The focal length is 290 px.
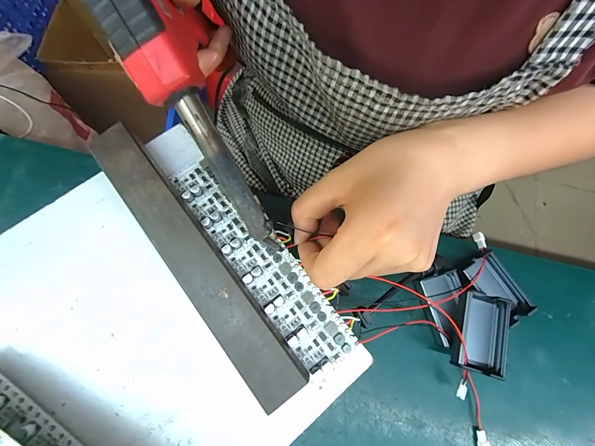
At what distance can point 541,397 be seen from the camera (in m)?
0.210

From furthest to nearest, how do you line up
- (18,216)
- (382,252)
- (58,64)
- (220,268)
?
(58,64) > (18,216) > (220,268) > (382,252)

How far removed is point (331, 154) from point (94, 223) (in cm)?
21.6

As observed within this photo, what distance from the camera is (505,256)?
9.11 inches

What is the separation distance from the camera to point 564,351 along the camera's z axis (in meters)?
0.217

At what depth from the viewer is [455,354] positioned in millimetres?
195

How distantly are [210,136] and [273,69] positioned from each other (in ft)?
0.263

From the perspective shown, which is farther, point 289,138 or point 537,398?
point 289,138

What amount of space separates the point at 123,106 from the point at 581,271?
1057mm

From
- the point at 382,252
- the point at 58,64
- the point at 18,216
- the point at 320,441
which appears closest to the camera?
the point at 382,252

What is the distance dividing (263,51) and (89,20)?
3.683ft

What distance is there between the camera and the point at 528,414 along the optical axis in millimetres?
208

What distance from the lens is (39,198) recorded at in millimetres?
234

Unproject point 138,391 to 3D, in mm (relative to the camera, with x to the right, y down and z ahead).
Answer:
(-97, 102, 174)

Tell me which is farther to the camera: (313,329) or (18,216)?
(18,216)

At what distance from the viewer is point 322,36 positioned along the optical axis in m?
0.164

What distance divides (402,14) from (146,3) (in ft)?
0.396

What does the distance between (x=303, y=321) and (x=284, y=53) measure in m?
0.173

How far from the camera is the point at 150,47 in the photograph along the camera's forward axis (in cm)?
13.0

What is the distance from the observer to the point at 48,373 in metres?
0.174

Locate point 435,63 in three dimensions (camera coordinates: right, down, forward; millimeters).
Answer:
(71, -82, 147)

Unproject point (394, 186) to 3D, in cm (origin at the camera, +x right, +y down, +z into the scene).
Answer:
(4.9, -1.9, 14.5)

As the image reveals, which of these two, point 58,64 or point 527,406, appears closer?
point 527,406
